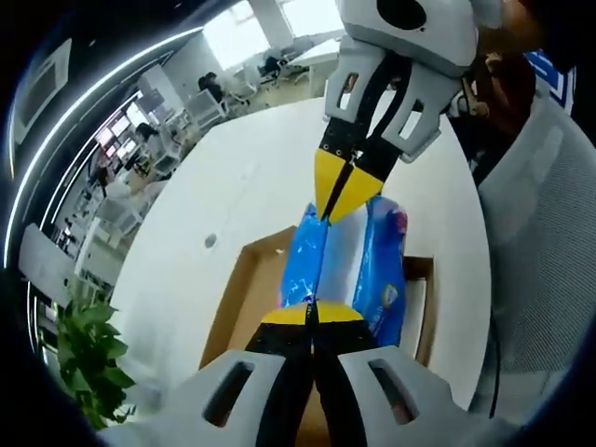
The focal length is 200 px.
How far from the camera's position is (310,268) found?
135 millimetres

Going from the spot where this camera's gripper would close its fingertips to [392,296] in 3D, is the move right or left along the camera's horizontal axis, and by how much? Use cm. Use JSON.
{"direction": "right", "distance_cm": 6.1}

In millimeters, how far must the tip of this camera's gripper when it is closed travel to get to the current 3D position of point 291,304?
13

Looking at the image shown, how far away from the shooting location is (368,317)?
106mm

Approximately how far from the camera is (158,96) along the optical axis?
7.390ft

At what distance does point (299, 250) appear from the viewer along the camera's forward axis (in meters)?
0.15

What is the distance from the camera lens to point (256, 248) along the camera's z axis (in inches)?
13.04

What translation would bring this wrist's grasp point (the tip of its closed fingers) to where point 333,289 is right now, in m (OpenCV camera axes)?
(0.021, -0.002, 0.002)

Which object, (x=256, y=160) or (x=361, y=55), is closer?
(x=361, y=55)

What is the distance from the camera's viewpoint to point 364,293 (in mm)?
115

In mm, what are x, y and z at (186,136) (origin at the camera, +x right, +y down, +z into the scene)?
(-2481, -1659, 3295)

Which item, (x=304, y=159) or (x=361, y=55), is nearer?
(x=361, y=55)

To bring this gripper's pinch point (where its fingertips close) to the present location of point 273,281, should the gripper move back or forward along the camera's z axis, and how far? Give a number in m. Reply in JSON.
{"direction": "forward", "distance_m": 0.198}

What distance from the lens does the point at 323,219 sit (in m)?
0.14

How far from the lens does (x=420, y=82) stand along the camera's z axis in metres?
0.08

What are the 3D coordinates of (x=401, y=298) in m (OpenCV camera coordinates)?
(0.068, 0.059, 0.121)

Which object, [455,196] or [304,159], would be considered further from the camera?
[304,159]

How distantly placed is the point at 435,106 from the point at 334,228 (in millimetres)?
109

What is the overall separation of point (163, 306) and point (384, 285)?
545mm

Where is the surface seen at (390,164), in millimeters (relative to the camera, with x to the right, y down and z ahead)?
(49, -31, 105)

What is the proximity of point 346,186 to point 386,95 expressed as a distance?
2.309 feet

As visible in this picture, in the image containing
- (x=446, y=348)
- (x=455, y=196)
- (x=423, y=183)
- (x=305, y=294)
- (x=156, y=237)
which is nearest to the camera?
(x=305, y=294)

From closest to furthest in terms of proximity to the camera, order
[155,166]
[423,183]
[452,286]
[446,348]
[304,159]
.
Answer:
[446,348], [452,286], [423,183], [304,159], [155,166]

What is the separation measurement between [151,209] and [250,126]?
61.6cm

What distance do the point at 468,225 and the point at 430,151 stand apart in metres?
0.21

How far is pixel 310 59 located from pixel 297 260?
7.455 feet

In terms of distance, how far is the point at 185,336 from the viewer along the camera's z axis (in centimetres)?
31.8
